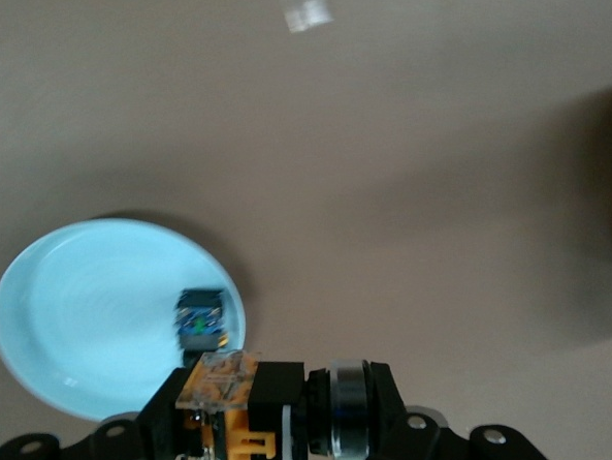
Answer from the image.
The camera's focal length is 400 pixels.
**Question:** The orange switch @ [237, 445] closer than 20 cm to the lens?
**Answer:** Yes.

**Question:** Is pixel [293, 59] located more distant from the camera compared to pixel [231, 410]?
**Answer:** Yes.

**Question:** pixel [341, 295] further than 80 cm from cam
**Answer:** No.

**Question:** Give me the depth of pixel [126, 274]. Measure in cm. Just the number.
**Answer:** 31.6

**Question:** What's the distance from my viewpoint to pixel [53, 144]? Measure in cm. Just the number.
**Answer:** 27.8

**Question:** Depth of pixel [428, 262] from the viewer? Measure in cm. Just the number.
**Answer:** 35.0

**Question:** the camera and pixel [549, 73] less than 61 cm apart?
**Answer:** Yes.

